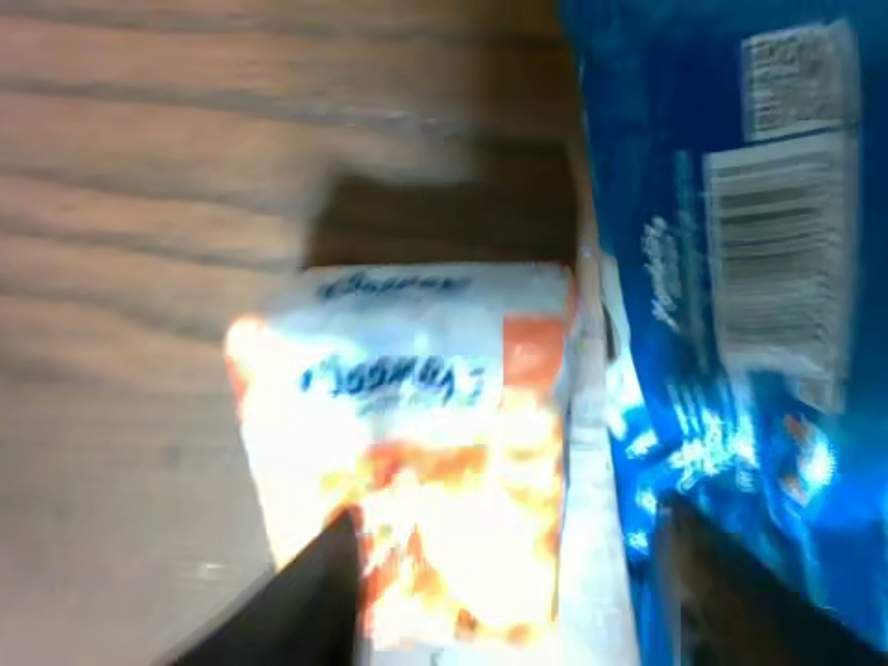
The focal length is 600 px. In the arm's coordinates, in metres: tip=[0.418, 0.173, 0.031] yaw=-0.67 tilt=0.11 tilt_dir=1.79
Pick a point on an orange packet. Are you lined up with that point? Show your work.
Orange packet: at (430, 426)
Going straight down, the gripper lands at: (498, 534)
Gap right in the picture ≈ -0.010 m
Gap up in the picture ≈ 0.021 m
Picture right, in the arm's axes = (cos(yaw), sin(yaw)) = (cos(-0.67), sin(-0.67)) = (0.784, -0.621)
Picture up, in the arm's axes = (-sin(yaw), cos(yaw)) = (0.621, 0.784)
Move = gap right × picture right + gap up × picture up = -0.010 × (0.784, -0.621) + 0.021 × (0.621, 0.784) = (0.005, 0.023) m
New position = tip + move = (0.418, 0.173) + (0.005, 0.023) = (0.423, 0.196) m
Length of the move = √(0.005² + 0.023²) = 0.024 m
Lined up (within 0.02 m)? 0.024 ≥ 0.02, so no
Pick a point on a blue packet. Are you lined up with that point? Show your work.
Blue packet: at (653, 278)
Going straight down, the gripper lands at: (498, 534)
Gap right in the picture ≈ 0.024 m
Gap up in the picture ≈ 0.039 m
Picture right, in the arm's axes = (cos(yaw), sin(yaw)) = (cos(-0.67), sin(-0.67)) = (0.784, -0.621)
Picture up, in the arm's axes = (-sin(yaw), cos(yaw)) = (0.621, 0.784)
Move = gap right × picture right + gap up × picture up = 0.024 × (0.784, -0.621) + 0.039 × (0.621, 0.784) = (0.043, 0.016) m
New position = tip + move = (0.418, 0.173) + (0.043, 0.016) = (0.461, 0.189) m
Length of the move = √(0.043² + 0.016²) = 0.046 m
Lined up (within 0.02 m)? 0.046 ≥ 0.02, so no
